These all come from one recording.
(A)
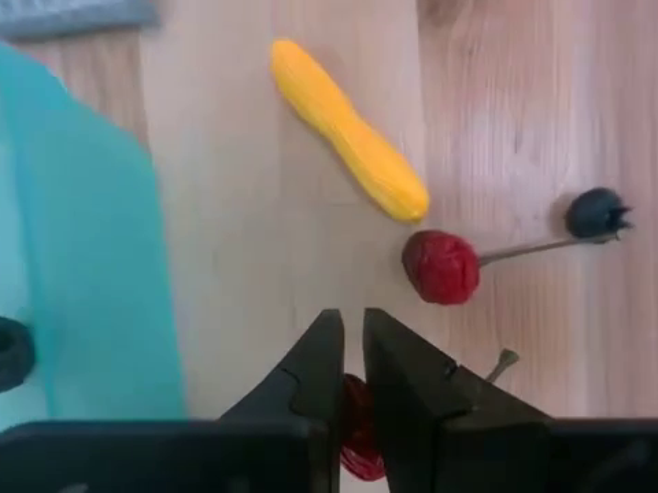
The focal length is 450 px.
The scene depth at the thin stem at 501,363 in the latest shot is 14 cm.
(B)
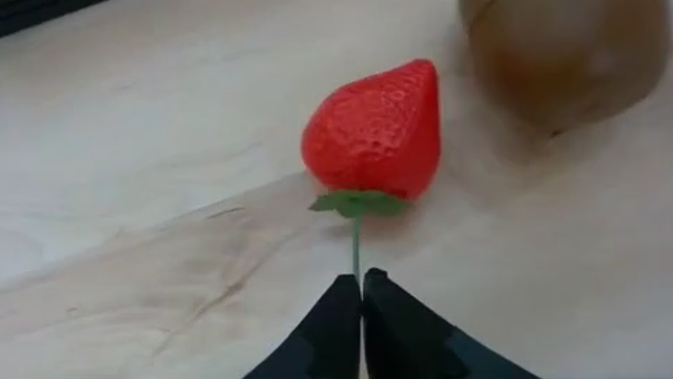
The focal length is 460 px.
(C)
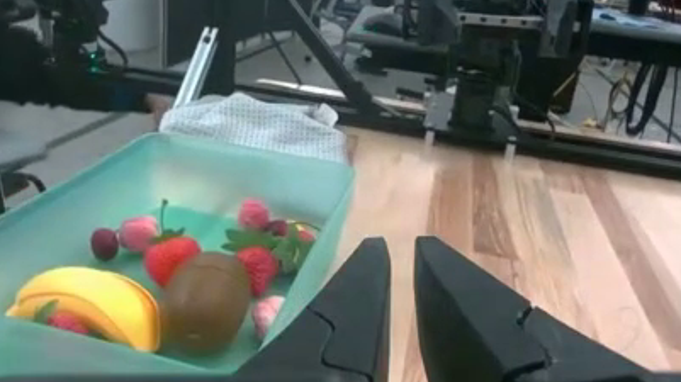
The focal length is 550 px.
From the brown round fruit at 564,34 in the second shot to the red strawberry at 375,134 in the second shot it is 5 cm.
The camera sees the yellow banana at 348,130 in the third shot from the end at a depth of 13 cm.
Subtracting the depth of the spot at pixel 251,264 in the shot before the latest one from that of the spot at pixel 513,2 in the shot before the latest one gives -2 cm.
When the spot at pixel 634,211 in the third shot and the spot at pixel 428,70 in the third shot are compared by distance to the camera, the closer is the spot at pixel 634,211 in the third shot.
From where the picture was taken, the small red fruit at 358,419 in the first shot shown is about 9 cm away.
